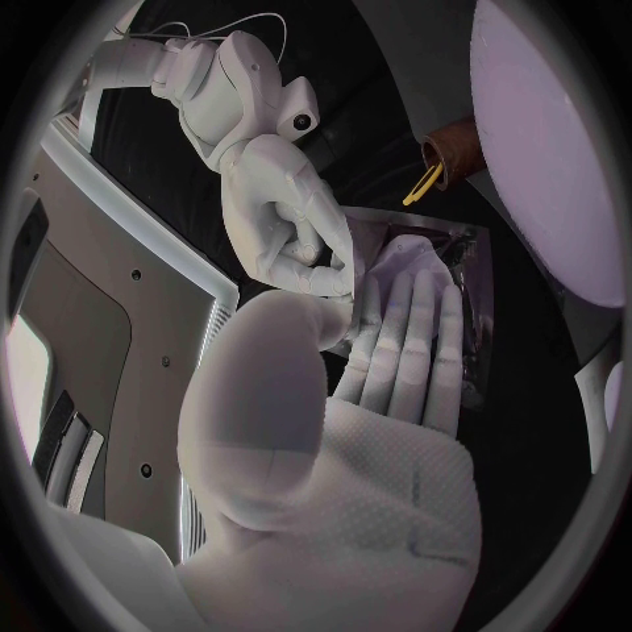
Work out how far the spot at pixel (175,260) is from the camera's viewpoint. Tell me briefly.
111.2 cm or so.
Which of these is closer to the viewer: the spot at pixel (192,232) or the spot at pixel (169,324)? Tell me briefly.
Going with the spot at pixel (169,324).
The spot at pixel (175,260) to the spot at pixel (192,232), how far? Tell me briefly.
approx 22.3 cm
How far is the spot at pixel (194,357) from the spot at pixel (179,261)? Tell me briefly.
Around 62.5 cm, point to point.
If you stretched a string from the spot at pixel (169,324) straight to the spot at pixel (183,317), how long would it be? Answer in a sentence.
It comes to 11.9 cm.
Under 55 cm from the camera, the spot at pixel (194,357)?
No
